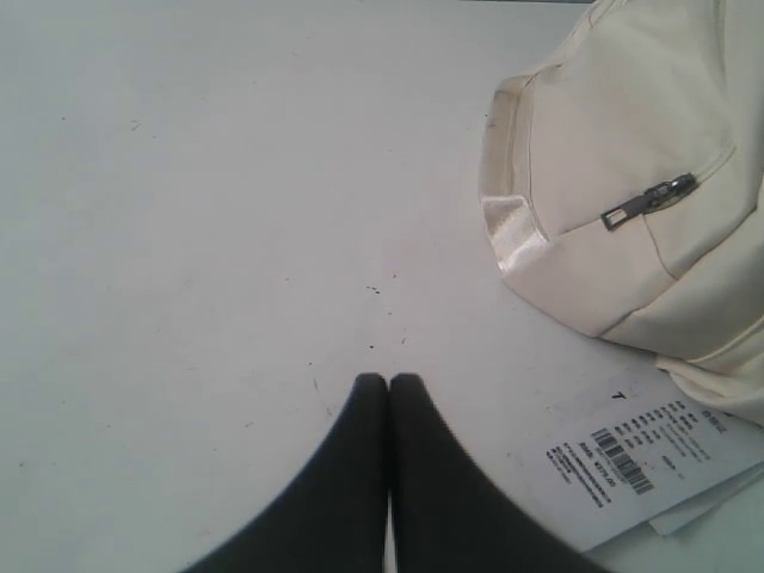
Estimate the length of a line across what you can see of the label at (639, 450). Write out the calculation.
Real span ≈ 4.2 cm
Edges: (606, 384), (668, 507)
Span in the image = √((668 - 606)² + (507 - 384)²) = 138 px
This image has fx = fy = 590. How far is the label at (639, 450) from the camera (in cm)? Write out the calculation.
Depth = focal length · real span / span in the image = 590 · 4.2 / 138 = 18.0 cm
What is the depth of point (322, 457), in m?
0.084
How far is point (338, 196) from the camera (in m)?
0.283
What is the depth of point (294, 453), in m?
0.174
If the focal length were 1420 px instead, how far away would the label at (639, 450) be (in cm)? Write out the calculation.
Depth = focal length · real span / span in the image = 1420 · 4.2 / 138 = 43.2 cm
